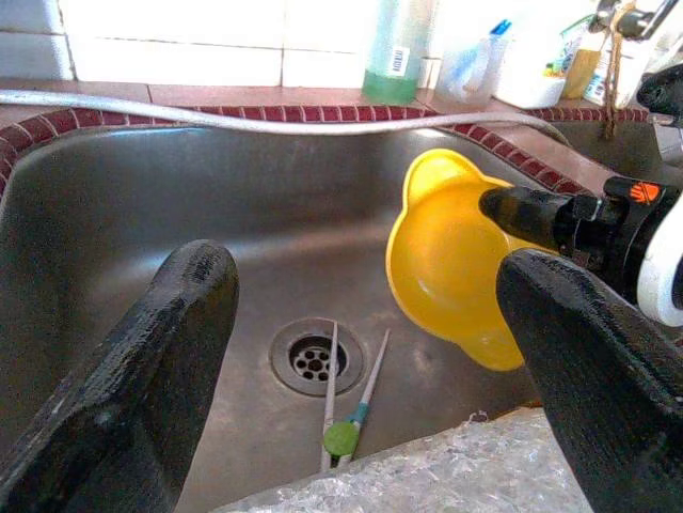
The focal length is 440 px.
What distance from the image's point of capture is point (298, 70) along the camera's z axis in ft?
1.535

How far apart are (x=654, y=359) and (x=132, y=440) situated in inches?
2.92

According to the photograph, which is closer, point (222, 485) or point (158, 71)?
point (222, 485)

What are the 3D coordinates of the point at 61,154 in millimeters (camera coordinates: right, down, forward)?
(-209, -75, 314)

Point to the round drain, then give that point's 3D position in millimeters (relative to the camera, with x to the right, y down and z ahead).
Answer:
(308, 359), at (-33, 96, 398)

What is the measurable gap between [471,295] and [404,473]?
0.188 meters

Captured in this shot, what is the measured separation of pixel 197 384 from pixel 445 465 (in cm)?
8.0

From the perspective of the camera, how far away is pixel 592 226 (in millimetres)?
215

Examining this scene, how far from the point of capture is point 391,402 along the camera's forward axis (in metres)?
0.373

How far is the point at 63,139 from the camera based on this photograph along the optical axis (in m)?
0.317

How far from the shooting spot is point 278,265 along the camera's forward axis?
46.8 cm

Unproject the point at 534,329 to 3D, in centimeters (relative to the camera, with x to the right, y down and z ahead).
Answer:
(3.8, 1.5, 8.6)

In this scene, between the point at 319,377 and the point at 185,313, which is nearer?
the point at 185,313

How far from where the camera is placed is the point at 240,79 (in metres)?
0.447

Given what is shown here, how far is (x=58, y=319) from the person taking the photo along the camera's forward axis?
30.0 cm

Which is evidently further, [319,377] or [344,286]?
[344,286]

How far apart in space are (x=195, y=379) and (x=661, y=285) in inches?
8.01

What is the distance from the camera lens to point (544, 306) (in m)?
0.083
